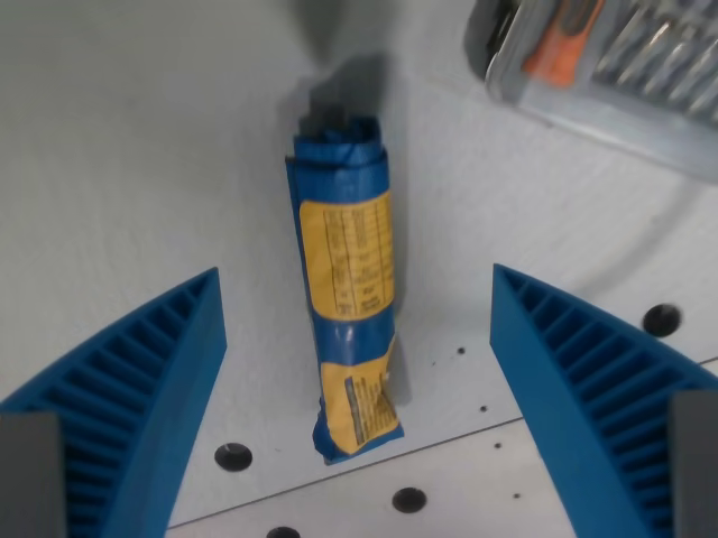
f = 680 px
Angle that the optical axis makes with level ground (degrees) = 63
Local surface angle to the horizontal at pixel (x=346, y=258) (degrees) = 13
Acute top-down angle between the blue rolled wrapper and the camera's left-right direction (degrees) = 86
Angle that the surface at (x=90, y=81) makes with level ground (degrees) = 0
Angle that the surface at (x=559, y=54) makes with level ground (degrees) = 2
